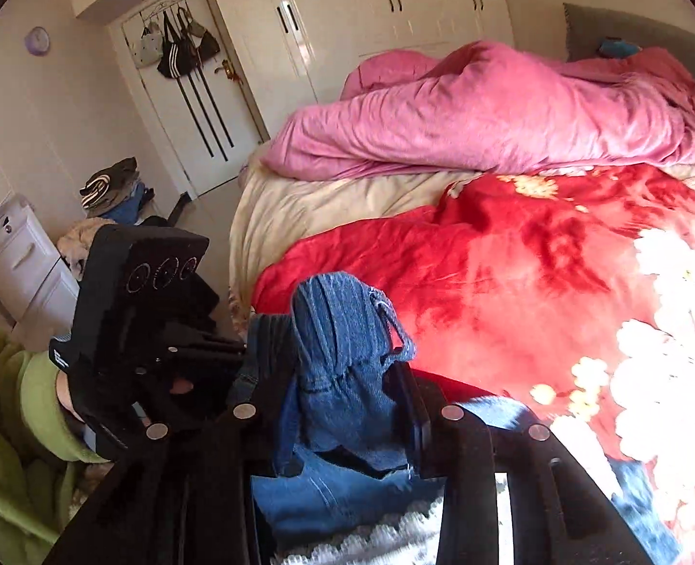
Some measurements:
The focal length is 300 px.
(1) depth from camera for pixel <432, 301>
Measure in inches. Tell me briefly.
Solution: Approximately 10.0 inches.
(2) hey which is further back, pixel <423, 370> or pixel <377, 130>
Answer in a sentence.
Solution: I think pixel <377, 130>.
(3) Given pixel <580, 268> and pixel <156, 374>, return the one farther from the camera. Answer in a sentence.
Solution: My answer is pixel <580, 268>.
